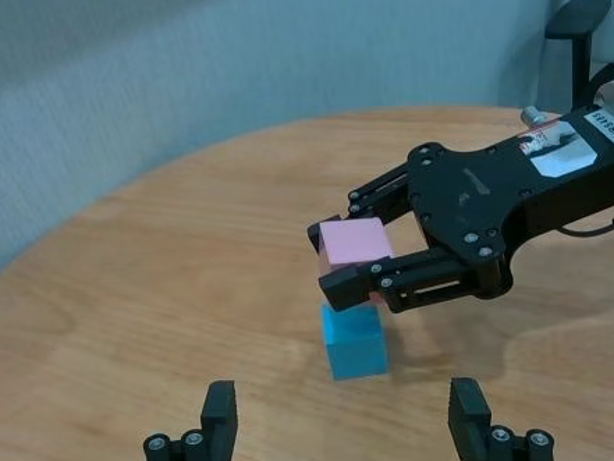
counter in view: yes
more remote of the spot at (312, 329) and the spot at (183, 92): the spot at (183, 92)
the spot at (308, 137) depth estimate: 52.1 cm
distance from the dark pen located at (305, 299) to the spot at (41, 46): dark pen not visible
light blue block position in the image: (355, 339)
